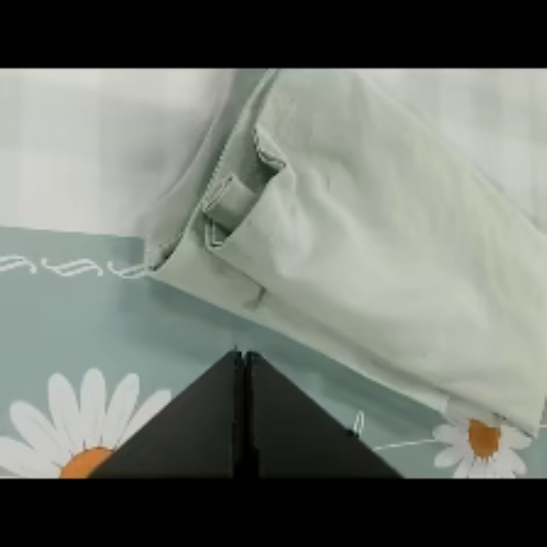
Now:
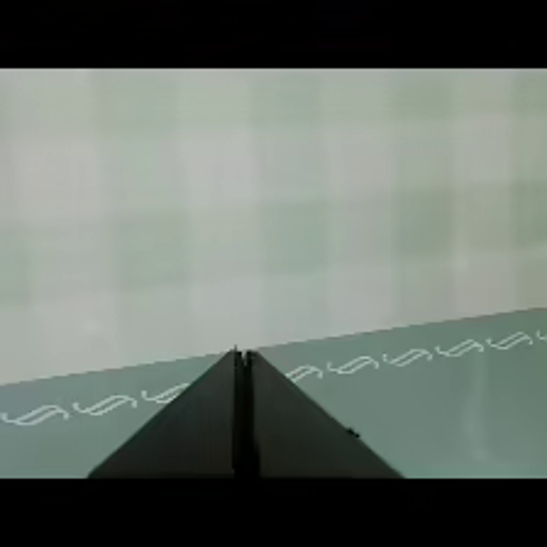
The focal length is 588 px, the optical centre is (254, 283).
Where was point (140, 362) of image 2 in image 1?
[109, 229]
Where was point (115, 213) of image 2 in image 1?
[106, 88]
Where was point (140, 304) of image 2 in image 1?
[116, 173]
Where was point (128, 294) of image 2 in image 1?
[107, 162]
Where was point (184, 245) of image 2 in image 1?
[161, 132]
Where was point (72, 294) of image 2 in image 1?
[55, 147]
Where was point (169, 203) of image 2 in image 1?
[153, 93]
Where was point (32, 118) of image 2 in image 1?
out of view
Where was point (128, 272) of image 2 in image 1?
[110, 142]
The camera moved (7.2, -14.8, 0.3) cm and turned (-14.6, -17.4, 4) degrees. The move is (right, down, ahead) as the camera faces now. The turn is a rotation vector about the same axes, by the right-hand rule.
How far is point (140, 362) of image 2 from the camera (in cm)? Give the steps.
In image 1: (109, 229)
Lens distortion: small
Corrected for the turn = (109, 229) rotated by (14.6, 17.4, -4) degrees = (279, 78)
Shift in y = 78 - 362 = -284 px
Pixels from centre = 78 - 283 = -205 px
Depth = (focal length × move down - pixels from centre × move ahead) / shift = (588 × (-14.8) - (-205) × 0.3) / (-284) = (-8702.4 - (-61.5)) / (-284) = -8640.9 / (-284) = 30.4 cm
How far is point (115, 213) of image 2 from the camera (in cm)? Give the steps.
In image 1: (106, 88)
Lens distortion: small
Corrected for the turn = (106, 88) rotated by (14.6, 17.4, -4) degrees = (262, -82)
Shift in y = -82 - 213 = -295 px
Pixels from centre = -82 - 283 = -365 px
Depth = (focal length × move down - pixels from centre × move ahead) / shift = (588 × (-14.8) - (-365) × 0.3) / (-295) = (-8702.4 - (-109.5)) / (-295) = -8592.9 / (-295) = 29.1 cm
